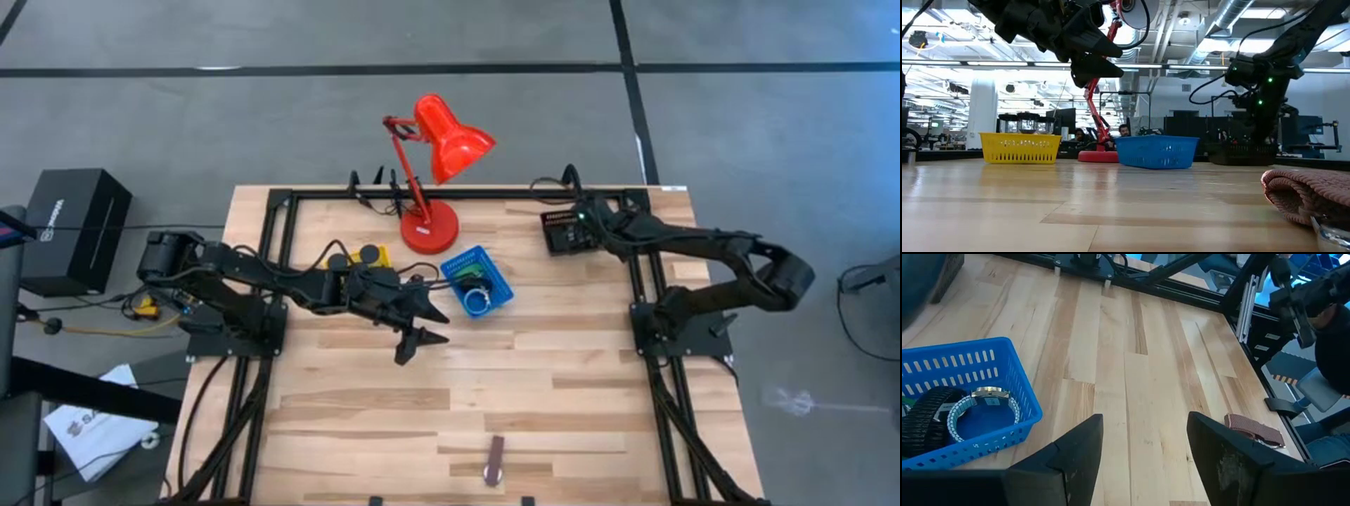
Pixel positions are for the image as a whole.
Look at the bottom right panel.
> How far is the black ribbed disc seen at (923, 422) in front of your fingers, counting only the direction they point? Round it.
0.07 metres
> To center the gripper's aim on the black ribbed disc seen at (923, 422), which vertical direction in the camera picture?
down
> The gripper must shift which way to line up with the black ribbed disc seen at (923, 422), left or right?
left
